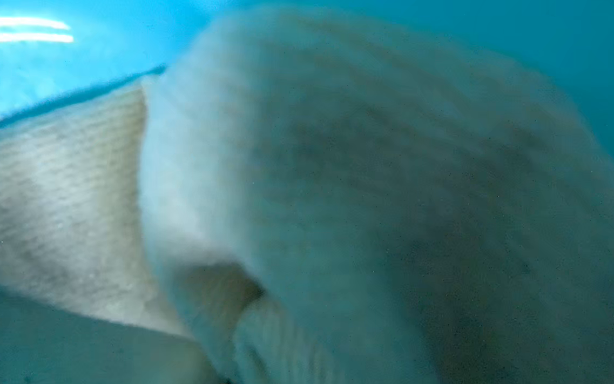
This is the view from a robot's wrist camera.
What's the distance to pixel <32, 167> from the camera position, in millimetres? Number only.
71
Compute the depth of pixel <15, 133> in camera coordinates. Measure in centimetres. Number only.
7.0
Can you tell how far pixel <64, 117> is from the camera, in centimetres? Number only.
7.2
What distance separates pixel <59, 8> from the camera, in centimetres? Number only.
6.4
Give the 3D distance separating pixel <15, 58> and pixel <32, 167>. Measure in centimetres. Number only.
2.1
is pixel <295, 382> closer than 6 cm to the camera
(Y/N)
N.
